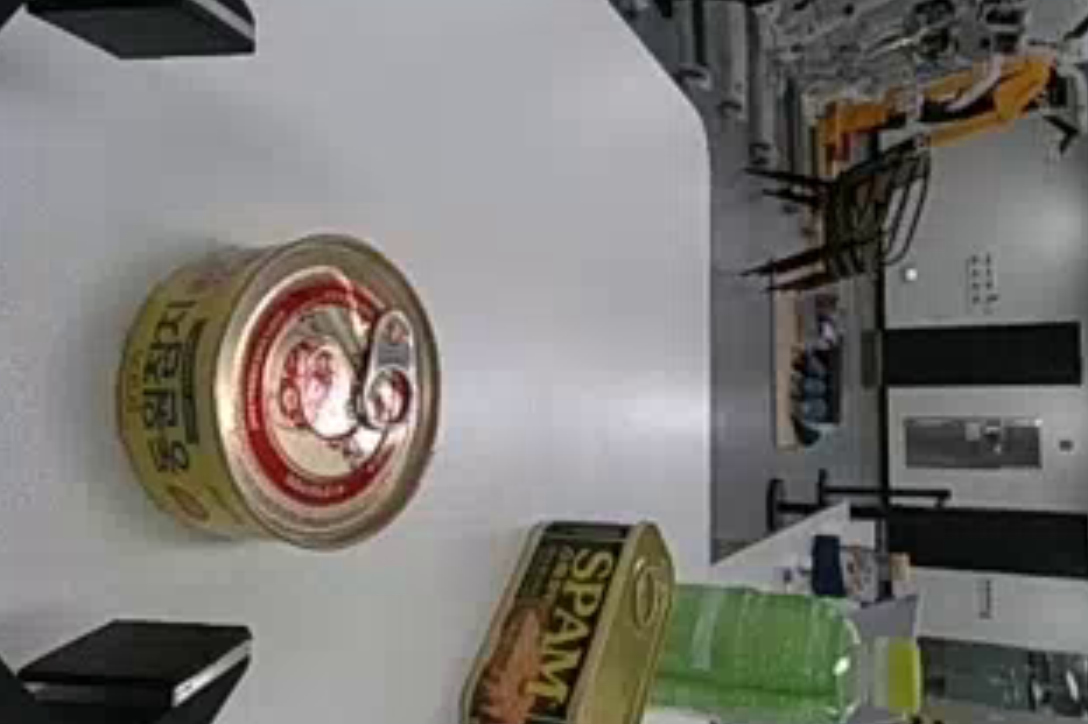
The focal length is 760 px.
The round can @ (281, 375) is approximately 7.8 cm in width.
In this photo, of the round can @ (281, 375) and the rectangular can @ (568, 659), the more distant one is the rectangular can.
The 3D distance between the round can @ (281, 375) and the rectangular can @ (568, 659) comes to 15.9 cm.
